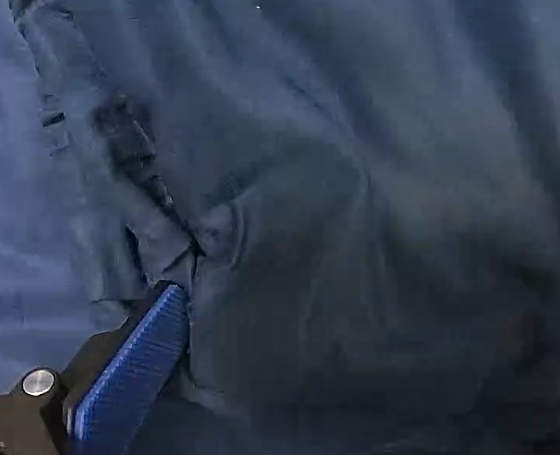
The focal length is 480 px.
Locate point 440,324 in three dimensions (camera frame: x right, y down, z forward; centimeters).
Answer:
(3.7, 2.4, 10.9)

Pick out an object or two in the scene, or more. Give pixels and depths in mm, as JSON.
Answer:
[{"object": "big blue jacket", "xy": [463, 27], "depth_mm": 88}]

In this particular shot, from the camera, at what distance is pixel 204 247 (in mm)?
116

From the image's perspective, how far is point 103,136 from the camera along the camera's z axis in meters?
0.118

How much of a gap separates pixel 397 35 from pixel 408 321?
6.6 cm

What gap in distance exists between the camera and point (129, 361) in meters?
0.093

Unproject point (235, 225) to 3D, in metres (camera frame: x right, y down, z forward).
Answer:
(-0.010, 0.000, 0.109)

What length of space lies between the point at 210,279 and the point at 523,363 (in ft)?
0.267

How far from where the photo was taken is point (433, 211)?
0.099 metres

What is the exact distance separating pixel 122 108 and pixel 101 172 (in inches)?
0.71

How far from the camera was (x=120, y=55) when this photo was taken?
107mm

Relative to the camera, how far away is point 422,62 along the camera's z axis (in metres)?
0.090

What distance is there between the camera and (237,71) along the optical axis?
0.323 feet

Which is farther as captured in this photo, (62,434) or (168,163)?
(168,163)

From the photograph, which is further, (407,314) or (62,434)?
(407,314)

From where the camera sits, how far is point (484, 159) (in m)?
0.093

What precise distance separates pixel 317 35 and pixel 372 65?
0.013 meters
